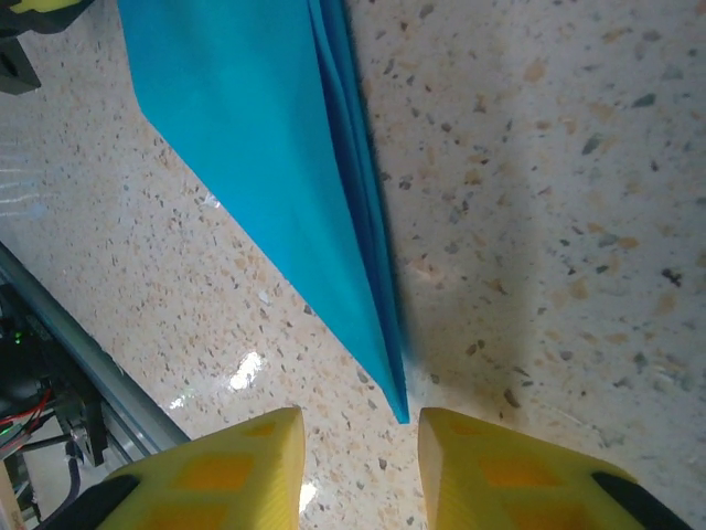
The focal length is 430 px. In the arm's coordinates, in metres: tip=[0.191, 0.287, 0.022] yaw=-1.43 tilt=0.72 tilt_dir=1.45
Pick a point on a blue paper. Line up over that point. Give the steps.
Blue paper: pixel (246, 85)
Where the gripper would land: (389, 408)
Gap right in the picture ≈ -0.043 m
Gap up in the picture ≈ 0.074 m
Picture right, in the arm's axes = (cos(yaw), sin(yaw)) = (cos(-1.43), sin(-1.43)) = (0.140, -0.990)
Picture up, in the arm's axes = (-sin(yaw), cos(yaw)) = (0.990, 0.140)
Move = gap right × picture right + gap up × picture up = -0.043 × (0.140, -0.990) + 0.074 × (0.990, 0.140) = (0.067, 0.053) m
Goal = tip + move = (0.191, 0.287) + (0.067, 0.053) = (0.258, 0.340) m
Length of the move = √(0.067² + 0.053²) = 0.085 m
Already lined up (within 0.02 m)? 0.085 ≥ 0.02, so no
